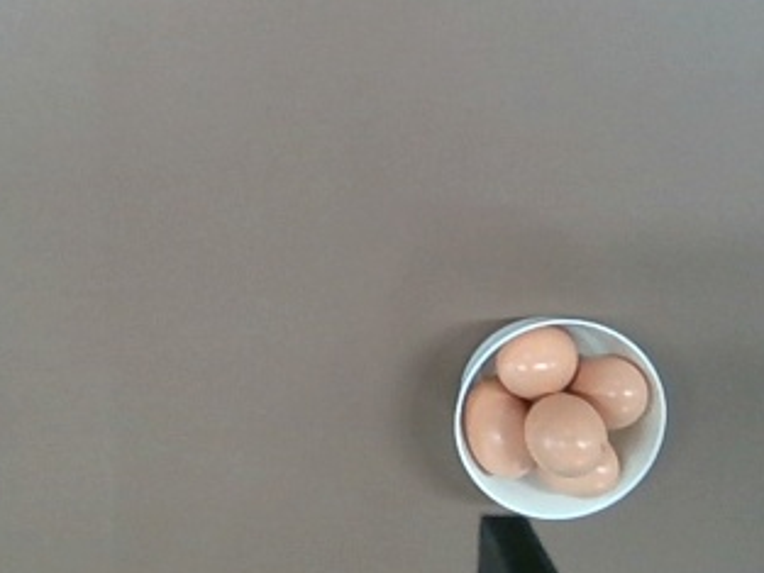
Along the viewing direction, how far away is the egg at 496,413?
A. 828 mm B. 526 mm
B. 526 mm

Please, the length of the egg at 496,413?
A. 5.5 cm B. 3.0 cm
A. 5.5 cm

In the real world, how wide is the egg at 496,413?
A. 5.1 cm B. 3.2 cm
B. 3.2 cm

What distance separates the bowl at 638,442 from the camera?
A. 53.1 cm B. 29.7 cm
A. 53.1 cm

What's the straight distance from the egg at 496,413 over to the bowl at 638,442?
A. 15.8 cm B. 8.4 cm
B. 8.4 cm

